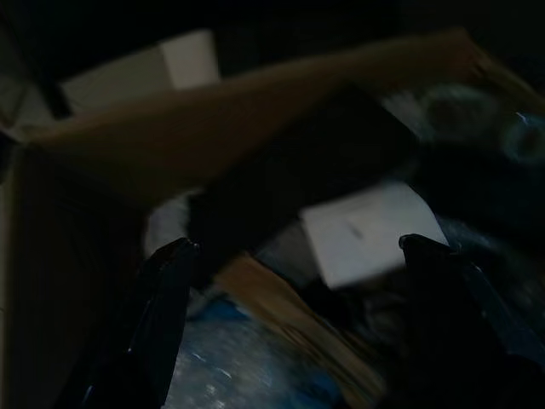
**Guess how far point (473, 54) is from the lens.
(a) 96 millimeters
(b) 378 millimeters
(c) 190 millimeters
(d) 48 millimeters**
(b)

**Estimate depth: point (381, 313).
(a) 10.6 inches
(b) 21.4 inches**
(a)

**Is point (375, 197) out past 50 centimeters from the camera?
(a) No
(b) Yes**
(a)

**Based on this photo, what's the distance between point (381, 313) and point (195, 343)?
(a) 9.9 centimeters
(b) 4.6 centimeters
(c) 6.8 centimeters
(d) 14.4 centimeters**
(d)

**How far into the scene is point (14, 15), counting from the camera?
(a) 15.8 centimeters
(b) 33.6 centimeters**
(b)

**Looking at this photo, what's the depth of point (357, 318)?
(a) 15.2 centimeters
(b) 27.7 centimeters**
(b)

